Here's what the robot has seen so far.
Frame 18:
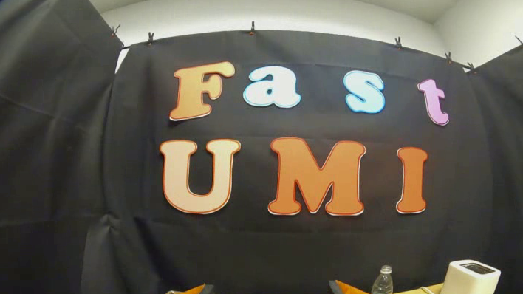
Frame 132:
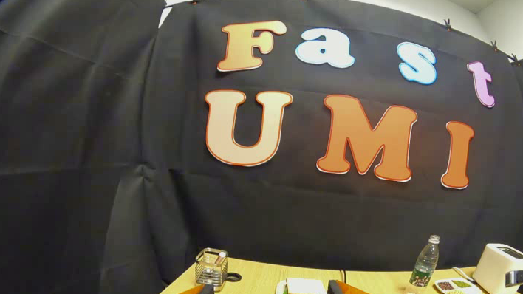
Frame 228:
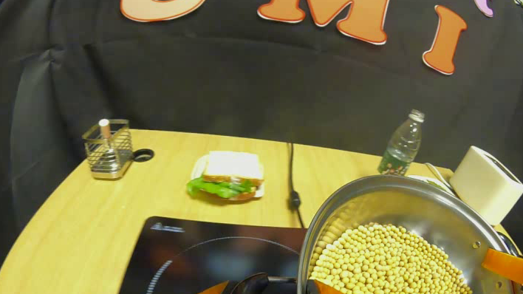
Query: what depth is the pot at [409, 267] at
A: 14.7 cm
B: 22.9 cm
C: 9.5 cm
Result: A
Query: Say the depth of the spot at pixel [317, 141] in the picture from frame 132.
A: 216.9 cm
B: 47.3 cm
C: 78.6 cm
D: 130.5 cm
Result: C
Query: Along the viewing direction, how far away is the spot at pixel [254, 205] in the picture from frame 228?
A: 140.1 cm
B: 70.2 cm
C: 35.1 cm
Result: C
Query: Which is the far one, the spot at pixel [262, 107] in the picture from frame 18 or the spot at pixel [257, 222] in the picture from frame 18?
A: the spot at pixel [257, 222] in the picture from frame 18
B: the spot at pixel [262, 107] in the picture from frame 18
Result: B
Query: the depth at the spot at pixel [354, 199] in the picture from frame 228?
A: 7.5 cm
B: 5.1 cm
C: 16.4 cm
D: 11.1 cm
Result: C
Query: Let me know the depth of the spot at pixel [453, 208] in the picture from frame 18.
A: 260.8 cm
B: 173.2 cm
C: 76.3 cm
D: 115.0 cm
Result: C
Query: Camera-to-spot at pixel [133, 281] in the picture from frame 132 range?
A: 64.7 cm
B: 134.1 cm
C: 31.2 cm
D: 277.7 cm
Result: A
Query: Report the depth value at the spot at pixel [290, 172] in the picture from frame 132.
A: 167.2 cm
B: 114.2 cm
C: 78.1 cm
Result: C
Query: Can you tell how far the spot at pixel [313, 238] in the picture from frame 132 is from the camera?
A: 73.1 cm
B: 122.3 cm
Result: A
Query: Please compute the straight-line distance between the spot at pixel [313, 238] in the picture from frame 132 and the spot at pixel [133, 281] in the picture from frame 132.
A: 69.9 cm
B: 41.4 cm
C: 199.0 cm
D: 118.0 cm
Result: A
